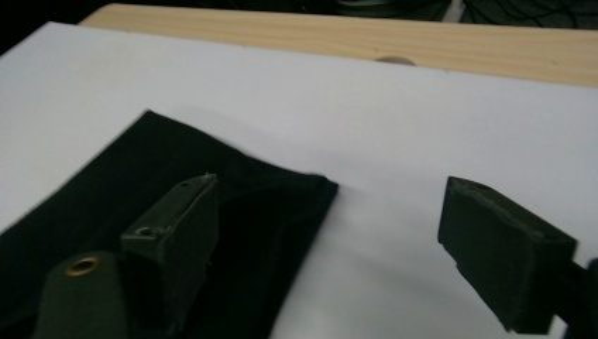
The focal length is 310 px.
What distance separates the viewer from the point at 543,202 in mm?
158

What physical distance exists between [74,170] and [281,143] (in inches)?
7.36

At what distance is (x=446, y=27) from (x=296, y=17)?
0.553 ft

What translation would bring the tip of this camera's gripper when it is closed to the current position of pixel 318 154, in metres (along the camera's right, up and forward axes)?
(0.005, 0.017, 0.100)

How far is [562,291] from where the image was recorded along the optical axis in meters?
0.063

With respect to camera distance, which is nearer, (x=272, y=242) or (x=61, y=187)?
(x=272, y=242)

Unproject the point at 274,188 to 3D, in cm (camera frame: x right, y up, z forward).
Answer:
(-1.4, -1.1, 17.3)

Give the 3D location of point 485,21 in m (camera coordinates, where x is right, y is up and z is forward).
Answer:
(0.769, 0.606, 1.249)

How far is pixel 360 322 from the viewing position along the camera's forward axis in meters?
0.147

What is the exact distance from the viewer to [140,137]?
24.0 centimetres

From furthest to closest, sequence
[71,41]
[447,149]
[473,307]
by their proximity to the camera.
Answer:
[71,41]
[447,149]
[473,307]

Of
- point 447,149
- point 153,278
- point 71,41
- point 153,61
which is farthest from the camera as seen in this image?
point 71,41

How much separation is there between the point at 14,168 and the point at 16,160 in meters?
0.013

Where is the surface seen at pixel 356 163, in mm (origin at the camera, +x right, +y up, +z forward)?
(38, 4, 201)

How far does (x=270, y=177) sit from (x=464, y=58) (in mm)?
204

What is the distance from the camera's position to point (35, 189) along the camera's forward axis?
26.1 centimetres

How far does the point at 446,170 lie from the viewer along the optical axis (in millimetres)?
183

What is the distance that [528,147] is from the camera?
17.8 centimetres

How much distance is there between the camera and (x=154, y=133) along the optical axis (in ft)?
0.777

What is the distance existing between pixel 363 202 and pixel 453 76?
12.3 centimetres

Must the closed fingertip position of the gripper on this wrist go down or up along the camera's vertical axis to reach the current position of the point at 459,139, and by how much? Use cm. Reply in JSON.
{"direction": "up", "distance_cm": 2.6}

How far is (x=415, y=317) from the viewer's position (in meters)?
0.143

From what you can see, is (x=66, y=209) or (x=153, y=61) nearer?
(x=66, y=209)

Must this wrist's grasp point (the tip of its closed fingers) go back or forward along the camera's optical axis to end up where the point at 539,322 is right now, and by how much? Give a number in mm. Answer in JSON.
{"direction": "back", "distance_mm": 45}

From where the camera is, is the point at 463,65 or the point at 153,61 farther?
the point at 153,61

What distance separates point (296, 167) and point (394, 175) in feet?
0.210

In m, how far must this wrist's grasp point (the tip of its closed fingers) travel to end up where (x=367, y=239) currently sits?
0.072
